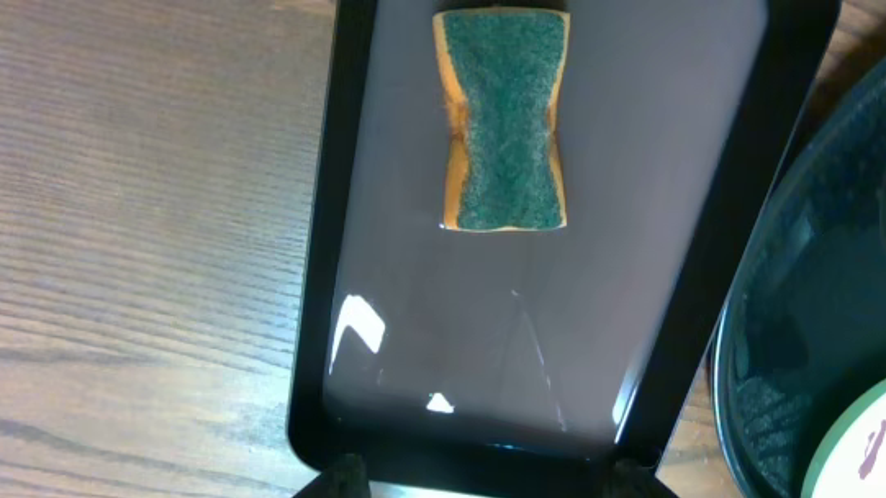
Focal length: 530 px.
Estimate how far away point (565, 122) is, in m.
0.247
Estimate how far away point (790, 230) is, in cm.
26.6
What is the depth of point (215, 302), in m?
0.269
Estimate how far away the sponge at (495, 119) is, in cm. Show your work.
True size ≈ 4.6 cm
Opposite edges: (449, 119), (556, 119)
Size in pixels = 556 - 449 = 107 px
Distance from the camera = focal length · true size / size in pixels = 530 · 4.6 / 107 = 22.8 cm
